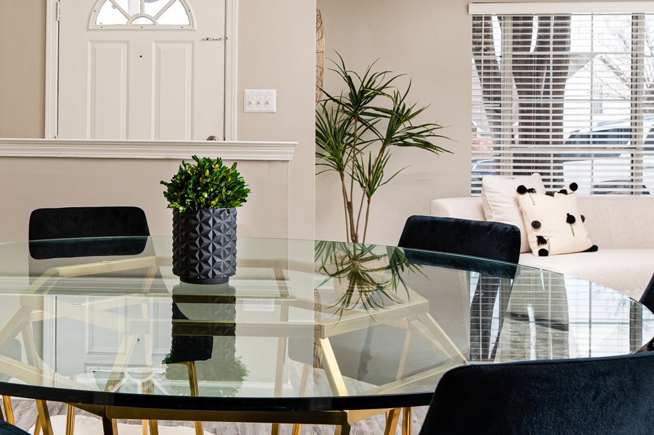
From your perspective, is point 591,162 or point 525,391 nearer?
point 525,391

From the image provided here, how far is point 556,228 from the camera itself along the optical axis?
5077mm

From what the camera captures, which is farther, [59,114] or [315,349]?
[59,114]

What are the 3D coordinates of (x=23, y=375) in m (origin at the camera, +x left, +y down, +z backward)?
(0.41, 0.22, -1.06)

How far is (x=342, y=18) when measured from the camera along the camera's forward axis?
223 inches

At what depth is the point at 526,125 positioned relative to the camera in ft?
19.4

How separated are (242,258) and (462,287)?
64cm

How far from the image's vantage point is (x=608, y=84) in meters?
5.95

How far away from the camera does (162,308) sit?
1539mm

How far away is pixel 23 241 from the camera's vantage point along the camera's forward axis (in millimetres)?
2601

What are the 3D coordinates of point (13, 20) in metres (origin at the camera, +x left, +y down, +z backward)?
(1.73, -1.09, -4.18)

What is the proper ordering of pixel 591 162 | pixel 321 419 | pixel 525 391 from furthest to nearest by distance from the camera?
pixel 591 162 > pixel 321 419 > pixel 525 391

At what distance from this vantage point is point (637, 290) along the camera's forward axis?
4.81 metres

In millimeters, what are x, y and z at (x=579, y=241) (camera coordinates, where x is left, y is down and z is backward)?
(-1405, 117, -5113)

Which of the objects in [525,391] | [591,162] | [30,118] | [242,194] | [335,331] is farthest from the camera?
[591,162]

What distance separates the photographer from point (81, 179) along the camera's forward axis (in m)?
3.13

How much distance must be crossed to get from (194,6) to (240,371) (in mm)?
3476

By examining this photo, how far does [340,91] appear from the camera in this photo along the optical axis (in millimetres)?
5698

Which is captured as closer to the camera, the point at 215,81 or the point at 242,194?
the point at 242,194

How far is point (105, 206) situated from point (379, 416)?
1.36 meters

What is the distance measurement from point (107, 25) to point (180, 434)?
2377 millimetres

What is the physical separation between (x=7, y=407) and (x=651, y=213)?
447cm

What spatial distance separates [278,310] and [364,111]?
404cm
